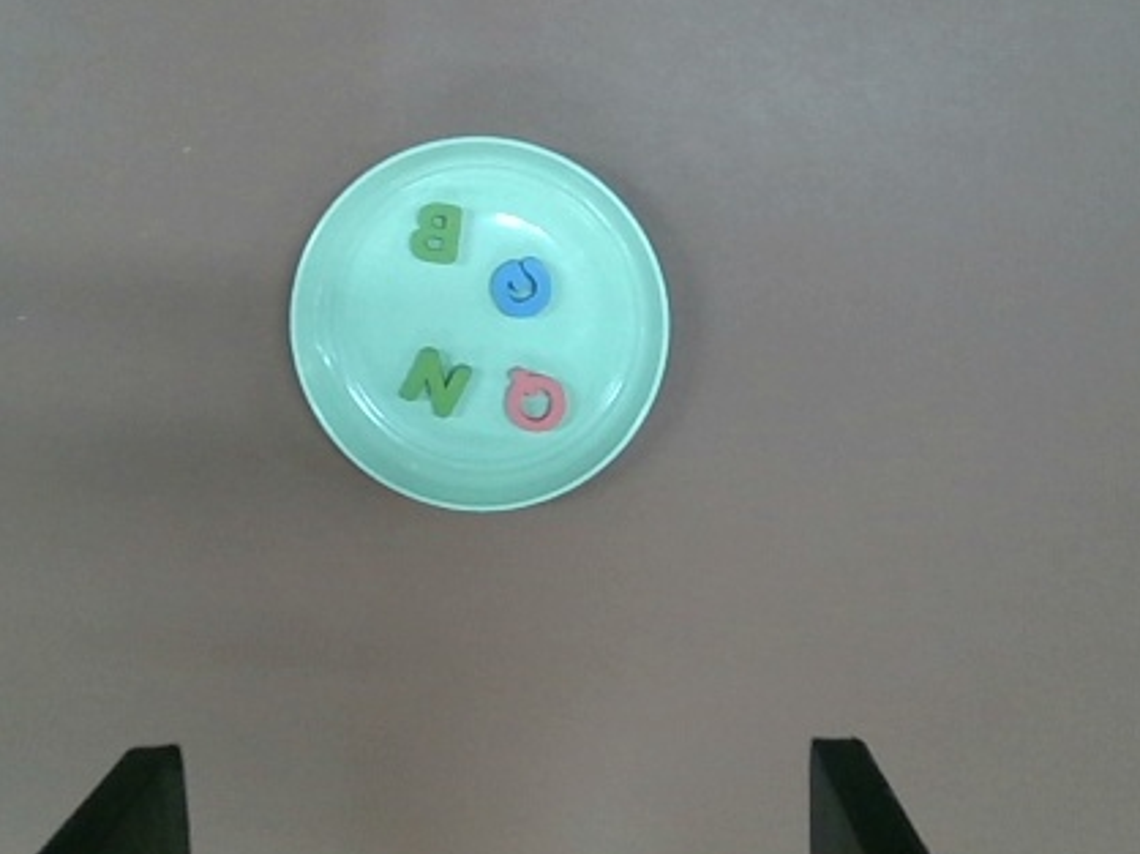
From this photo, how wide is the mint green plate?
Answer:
roughly 7.8 inches
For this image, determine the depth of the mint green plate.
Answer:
Approximately 22.6 inches.
